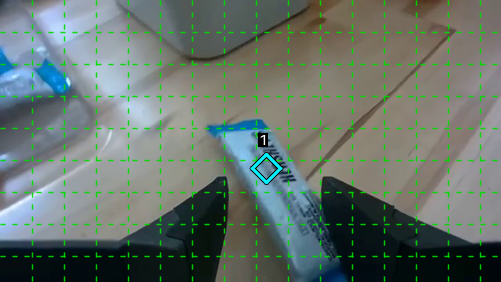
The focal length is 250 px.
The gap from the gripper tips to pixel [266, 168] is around one centimetre.
